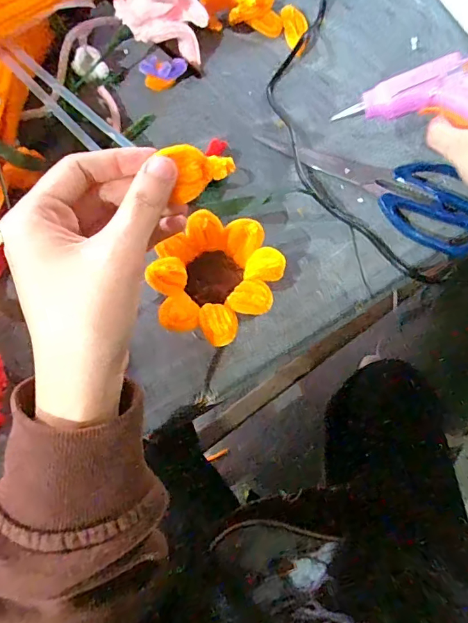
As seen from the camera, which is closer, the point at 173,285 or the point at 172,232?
the point at 172,232

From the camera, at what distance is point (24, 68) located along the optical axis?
0.334 metres

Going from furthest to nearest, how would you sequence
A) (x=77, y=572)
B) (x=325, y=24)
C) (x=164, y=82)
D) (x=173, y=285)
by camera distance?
(x=325, y=24)
(x=164, y=82)
(x=173, y=285)
(x=77, y=572)

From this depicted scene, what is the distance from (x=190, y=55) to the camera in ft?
1.230

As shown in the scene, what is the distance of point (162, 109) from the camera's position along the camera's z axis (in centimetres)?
37.0

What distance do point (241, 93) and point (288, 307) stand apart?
0.201 m

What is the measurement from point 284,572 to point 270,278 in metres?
0.234

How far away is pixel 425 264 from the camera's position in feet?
1.034

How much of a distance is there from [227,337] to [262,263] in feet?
0.179

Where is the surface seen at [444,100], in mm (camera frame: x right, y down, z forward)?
(152, -152, 315)

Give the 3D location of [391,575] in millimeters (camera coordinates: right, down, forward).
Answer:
(192, 323, 552)

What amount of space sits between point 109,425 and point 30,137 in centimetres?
27.3

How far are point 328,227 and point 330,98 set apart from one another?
13.2 centimetres

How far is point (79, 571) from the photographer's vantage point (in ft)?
0.643

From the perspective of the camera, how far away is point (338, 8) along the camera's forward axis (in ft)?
1.348

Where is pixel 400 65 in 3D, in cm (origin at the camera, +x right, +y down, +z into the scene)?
(14.6, -21.6, 38.3)

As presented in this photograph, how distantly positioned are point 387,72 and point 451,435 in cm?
43.9

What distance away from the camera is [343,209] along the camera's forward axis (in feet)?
1.098

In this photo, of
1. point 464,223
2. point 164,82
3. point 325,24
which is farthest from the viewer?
point 325,24

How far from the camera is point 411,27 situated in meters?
0.394

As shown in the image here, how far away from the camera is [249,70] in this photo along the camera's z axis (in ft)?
1.271

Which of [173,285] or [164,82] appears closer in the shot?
[173,285]

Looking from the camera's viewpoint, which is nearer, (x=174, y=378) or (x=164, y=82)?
(x=174, y=378)
